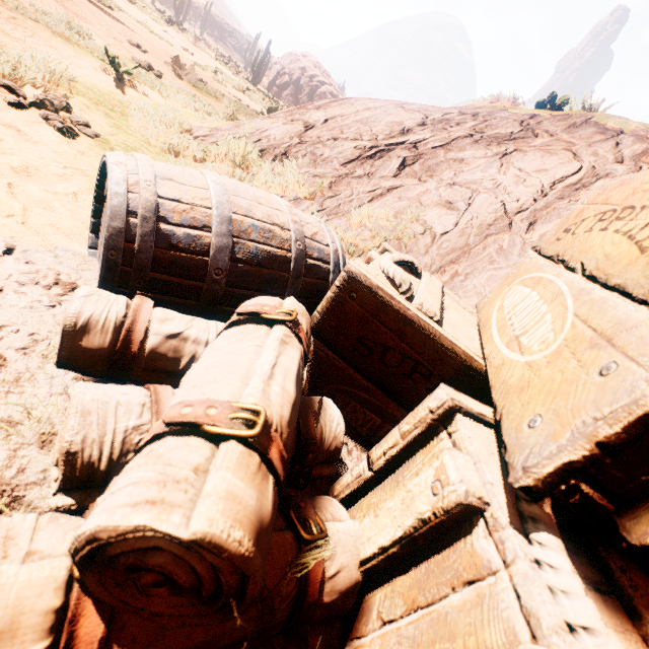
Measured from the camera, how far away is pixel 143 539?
1.22ft

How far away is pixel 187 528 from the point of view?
0.37 m

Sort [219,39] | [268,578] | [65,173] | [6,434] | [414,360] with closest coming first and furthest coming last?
[268,578] → [6,434] → [414,360] → [65,173] → [219,39]

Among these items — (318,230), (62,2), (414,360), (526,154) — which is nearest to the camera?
(414,360)

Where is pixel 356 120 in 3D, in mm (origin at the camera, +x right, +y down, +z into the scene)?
(382, -2446, 3885)

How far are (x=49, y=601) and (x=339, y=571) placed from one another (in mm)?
474

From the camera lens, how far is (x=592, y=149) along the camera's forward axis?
3205 mm

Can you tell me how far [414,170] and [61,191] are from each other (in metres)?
2.86

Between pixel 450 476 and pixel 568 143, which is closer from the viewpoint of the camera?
pixel 450 476

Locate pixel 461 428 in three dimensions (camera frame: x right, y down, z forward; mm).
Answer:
(284, 215, 671)

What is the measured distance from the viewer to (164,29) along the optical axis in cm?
1734

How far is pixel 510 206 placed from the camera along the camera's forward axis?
2.88 m

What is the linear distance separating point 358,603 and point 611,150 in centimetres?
433

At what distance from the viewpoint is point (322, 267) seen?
1.52 m

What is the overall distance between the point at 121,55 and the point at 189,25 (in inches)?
2678

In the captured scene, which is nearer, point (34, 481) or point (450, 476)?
point (450, 476)

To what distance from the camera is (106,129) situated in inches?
123

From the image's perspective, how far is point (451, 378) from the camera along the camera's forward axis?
1034mm

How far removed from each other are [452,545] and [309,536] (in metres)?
0.26

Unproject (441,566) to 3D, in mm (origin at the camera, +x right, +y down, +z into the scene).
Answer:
(208, 430, 577)

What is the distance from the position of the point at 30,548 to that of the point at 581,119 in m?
5.15

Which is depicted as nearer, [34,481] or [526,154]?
[34,481]

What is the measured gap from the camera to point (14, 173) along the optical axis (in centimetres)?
175
